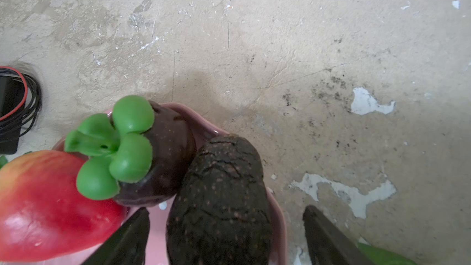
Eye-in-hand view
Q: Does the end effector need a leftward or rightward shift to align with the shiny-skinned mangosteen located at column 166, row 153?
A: left
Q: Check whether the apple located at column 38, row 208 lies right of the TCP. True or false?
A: false
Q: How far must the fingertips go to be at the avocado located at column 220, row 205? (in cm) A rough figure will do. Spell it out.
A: two centimetres
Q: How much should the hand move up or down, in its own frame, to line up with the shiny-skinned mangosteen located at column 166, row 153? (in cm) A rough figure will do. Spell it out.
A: three centimetres up
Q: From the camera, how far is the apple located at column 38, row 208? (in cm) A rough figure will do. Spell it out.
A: ten centimetres
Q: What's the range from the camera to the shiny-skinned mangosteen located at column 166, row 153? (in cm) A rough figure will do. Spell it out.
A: nine centimetres
